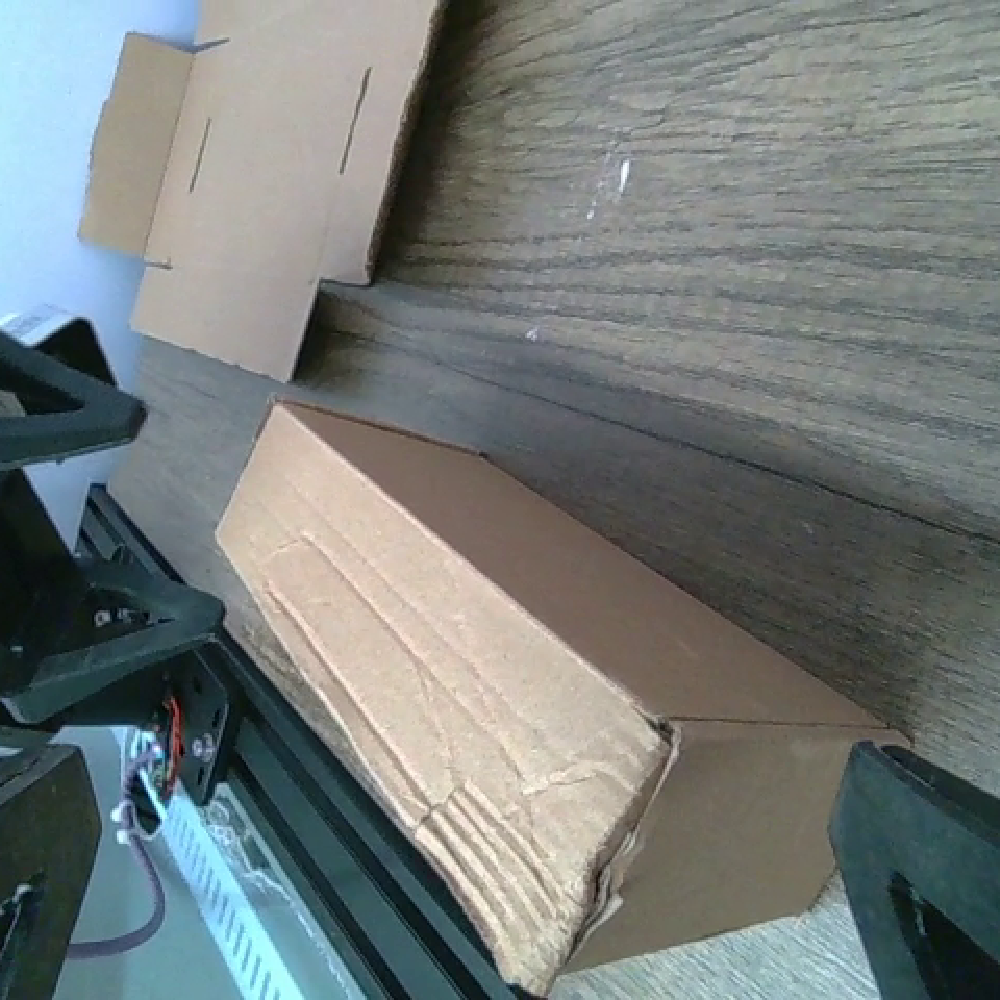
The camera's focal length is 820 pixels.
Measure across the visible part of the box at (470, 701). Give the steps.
Real size ≈ 19.0 cm
Edges: (220, 536), (789, 913)
Apparent size = √((789 − 220)² + (913 − 536)²) = 683 px
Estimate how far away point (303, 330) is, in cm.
40.6
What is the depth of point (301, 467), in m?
0.24
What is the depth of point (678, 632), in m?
0.19
